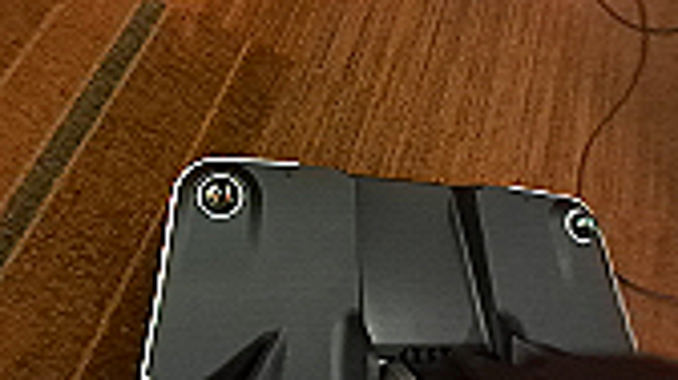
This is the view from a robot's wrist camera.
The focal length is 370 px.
Next: the spot at [171, 111] or the spot at [296, 297], which is closer to the camera? the spot at [296, 297]
Not the pixel distance, the real one: how far is the spot at [550, 119] from the spot at [393, 171]? 0.560 metres
How far is the spot at [550, 119] from where the picture was taken? 1.061 metres
